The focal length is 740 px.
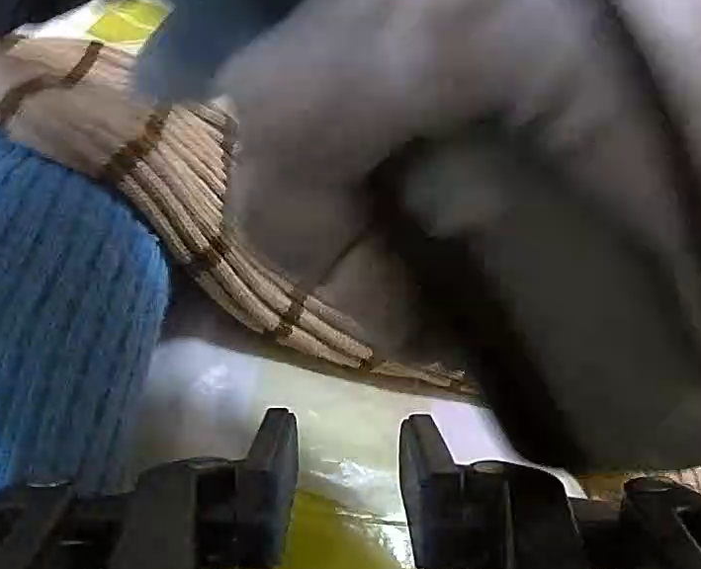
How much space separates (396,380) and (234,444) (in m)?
0.06

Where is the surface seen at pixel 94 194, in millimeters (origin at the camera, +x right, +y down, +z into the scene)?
(-58, -20, 159)

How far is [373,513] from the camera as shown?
7.14 inches

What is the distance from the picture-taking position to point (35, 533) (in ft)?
0.25

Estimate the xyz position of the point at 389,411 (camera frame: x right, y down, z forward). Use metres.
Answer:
(0.011, 0.036, 0.207)

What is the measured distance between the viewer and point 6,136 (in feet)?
0.53

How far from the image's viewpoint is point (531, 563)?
0.07 meters

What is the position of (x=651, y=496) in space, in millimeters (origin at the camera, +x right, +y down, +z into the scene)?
(41, 30, 93)

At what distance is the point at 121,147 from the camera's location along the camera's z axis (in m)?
0.18

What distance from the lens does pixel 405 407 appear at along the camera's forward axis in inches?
8.32

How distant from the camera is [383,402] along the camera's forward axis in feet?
0.69

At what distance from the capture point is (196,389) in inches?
7.11

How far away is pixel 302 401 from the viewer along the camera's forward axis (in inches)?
7.65
